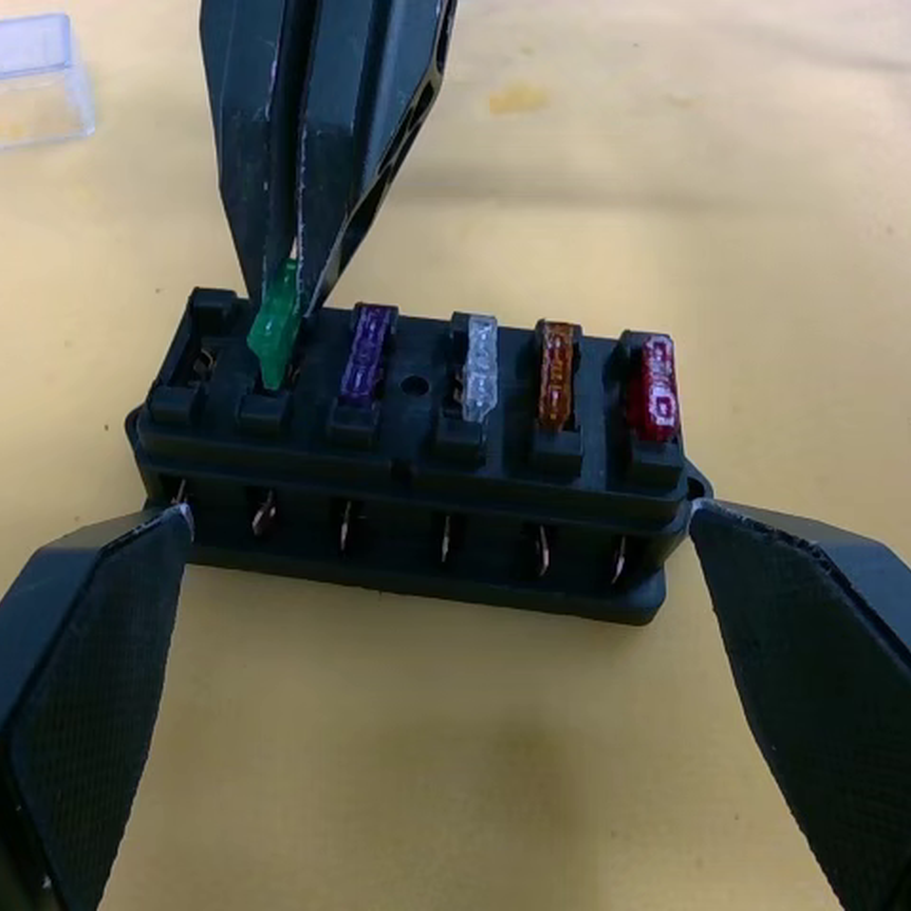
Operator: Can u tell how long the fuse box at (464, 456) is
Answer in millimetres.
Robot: 104mm
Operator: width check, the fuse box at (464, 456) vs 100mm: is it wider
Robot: No
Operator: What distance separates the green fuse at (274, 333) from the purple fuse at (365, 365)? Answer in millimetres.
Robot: 16mm
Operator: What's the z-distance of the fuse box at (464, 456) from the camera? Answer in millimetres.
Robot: 120mm
